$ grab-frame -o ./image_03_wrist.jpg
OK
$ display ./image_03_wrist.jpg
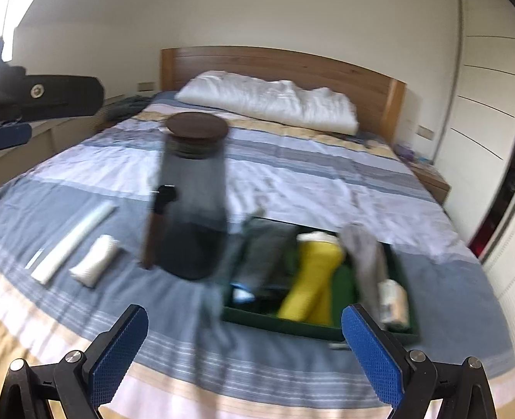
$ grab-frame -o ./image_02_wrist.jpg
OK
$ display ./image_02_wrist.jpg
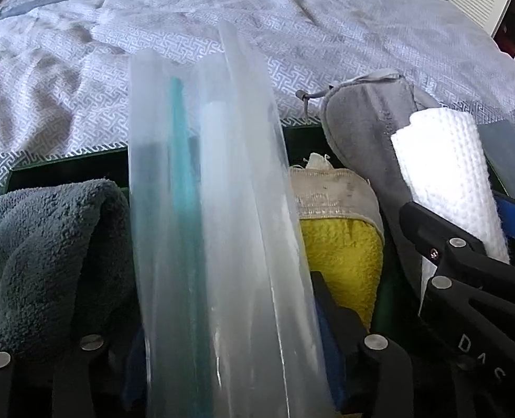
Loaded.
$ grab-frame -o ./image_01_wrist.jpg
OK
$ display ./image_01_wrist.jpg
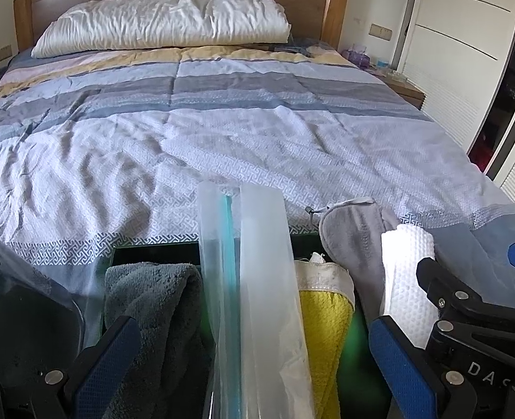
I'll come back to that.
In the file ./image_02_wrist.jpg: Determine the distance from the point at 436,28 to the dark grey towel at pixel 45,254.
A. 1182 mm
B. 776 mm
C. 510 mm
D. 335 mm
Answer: C. 510 mm
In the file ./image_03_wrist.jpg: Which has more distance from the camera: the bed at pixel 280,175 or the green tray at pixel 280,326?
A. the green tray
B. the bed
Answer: B. the bed
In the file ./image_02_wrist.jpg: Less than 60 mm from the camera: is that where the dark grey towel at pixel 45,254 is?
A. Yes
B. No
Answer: B. No
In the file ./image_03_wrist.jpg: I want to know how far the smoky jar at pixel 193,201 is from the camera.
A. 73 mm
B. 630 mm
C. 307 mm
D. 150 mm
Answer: C. 307 mm
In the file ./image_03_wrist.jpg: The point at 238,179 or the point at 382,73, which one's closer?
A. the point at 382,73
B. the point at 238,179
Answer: B. the point at 238,179
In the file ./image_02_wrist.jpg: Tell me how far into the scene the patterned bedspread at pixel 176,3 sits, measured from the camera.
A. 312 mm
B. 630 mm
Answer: A. 312 mm
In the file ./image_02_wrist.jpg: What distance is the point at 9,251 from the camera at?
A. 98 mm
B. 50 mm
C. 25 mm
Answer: A. 98 mm
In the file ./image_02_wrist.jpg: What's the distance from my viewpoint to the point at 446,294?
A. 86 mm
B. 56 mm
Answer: A. 86 mm
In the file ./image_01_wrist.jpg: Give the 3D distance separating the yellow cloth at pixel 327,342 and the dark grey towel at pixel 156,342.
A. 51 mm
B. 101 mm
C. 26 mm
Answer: B. 101 mm
